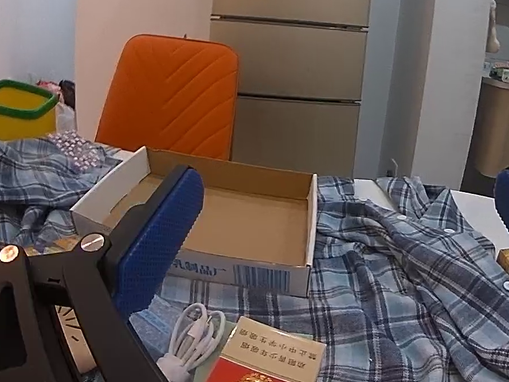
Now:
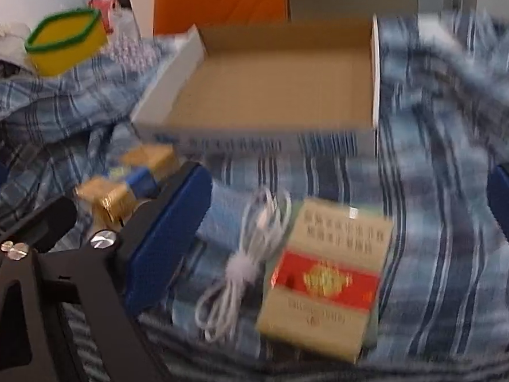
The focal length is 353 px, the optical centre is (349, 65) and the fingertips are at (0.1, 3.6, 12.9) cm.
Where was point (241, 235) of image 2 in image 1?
[171, 341]
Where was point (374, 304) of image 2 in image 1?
out of view
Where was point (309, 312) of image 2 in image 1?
out of view
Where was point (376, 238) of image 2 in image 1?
[308, 357]
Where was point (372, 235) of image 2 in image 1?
[305, 354]
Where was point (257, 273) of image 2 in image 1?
[186, 378]
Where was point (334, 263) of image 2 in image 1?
[267, 374]
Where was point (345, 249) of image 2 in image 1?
[279, 363]
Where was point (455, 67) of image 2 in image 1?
[388, 221]
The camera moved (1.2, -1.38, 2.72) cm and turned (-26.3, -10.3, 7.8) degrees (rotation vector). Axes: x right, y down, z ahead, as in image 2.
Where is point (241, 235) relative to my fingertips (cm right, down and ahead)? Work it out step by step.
Match in image 1: (171, 341)
Lens distortion: too large to triangulate
Depth: about 21.0 cm
Right of the camera: about -7.3 cm
Down from the camera: about 11.5 cm
From the fingertips = (right, down, depth) - fingertips = (-7.3, 11.5, 21.0) - (0.1, 3.6, 12.9) = (-7.4, 7.9, 8.1) cm
Would the fingertips close on that exact spot? no
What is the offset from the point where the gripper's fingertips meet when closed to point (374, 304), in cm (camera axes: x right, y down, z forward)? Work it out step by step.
Match in image 1: out of view, so can't triangulate
Depth: about 16.0 cm
Right of the camera: about 1.3 cm
Down from the camera: about 13.0 cm
From the fingertips = (right, down, depth) - fingertips = (1.3, 13.0, 16.0) - (0.1, 3.6, 12.9) = (1.2, 9.4, 3.1) cm
Would the fingertips close on that exact spot? no
